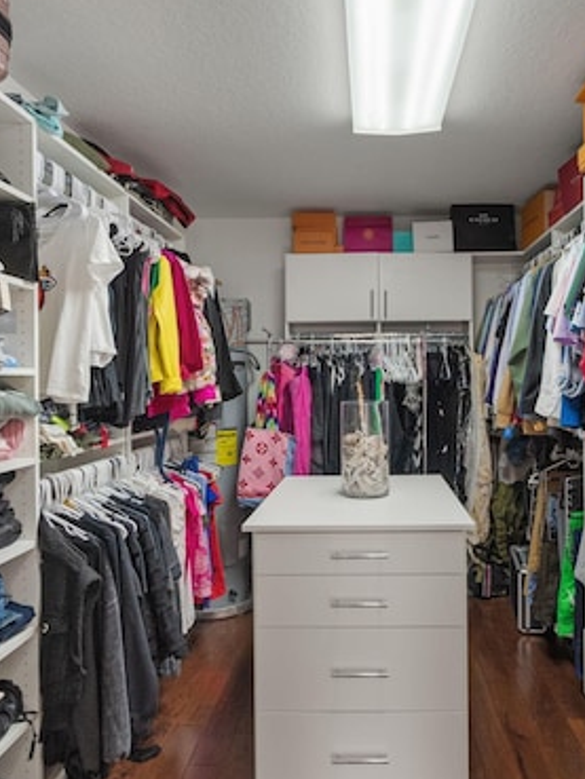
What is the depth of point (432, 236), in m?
3.75
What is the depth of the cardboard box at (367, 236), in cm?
376.2
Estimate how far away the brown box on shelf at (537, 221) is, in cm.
346.5
